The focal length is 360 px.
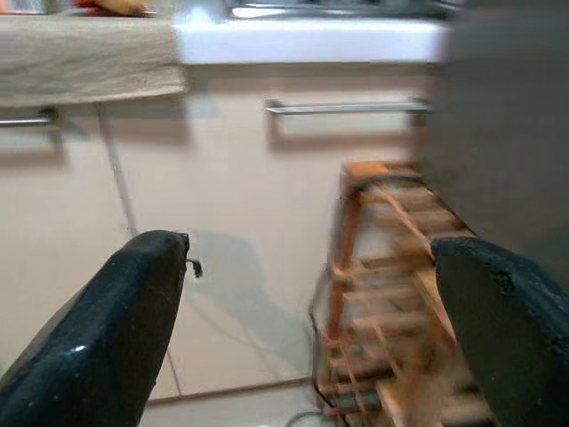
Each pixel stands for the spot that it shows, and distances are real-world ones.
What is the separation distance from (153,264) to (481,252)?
0.235 feet

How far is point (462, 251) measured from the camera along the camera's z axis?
0.086 m

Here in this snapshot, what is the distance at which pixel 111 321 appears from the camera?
0.060 metres

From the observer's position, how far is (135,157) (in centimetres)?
44.6

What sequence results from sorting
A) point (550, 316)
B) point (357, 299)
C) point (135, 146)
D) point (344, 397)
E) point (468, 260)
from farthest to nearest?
1. point (344, 397)
2. point (357, 299)
3. point (135, 146)
4. point (468, 260)
5. point (550, 316)

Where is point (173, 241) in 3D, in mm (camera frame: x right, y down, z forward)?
(-28, 8, 89)

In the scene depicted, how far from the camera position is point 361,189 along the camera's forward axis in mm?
478

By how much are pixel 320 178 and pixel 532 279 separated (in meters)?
0.436

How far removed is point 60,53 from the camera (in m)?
0.352

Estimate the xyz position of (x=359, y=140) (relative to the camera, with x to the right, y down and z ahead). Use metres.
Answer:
(0.098, -0.089, 0.468)

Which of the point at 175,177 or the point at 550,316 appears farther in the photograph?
the point at 175,177

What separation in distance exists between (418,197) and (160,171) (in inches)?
12.81

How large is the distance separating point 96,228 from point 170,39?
0.910 feet

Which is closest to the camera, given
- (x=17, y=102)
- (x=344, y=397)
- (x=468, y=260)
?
(x=468, y=260)

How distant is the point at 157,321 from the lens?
0.255ft

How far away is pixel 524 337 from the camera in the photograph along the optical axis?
6.6 cm

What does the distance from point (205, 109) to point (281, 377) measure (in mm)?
622

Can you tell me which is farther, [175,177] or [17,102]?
[175,177]

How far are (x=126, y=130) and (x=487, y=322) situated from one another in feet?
1.424

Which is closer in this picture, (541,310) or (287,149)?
(541,310)

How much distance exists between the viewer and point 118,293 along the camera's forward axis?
65mm

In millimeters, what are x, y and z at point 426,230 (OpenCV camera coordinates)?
(161, 25, 405)

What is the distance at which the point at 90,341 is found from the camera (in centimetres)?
5.7
